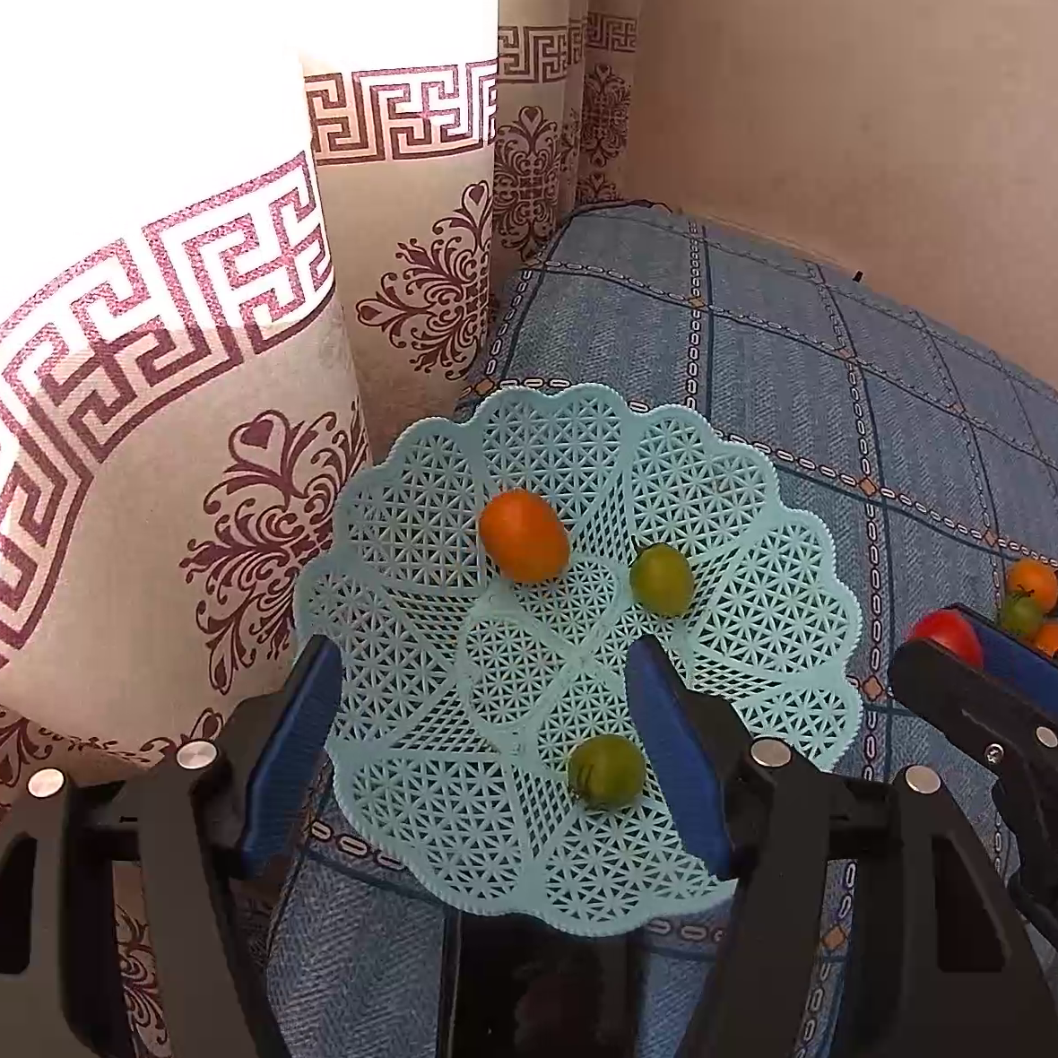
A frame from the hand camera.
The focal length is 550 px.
Operator: The orange fruit — how wide is it in reality (centimetres)? Roughly is fine. Number only.
Robot: 3
Operator: Would you say the curtain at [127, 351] or the lacy green basket is farther from the camera?
Robot: lacy green basket
Operator: I need to know which is nearer the camera, the orange fruit or the bed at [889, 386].
Robot: orange fruit
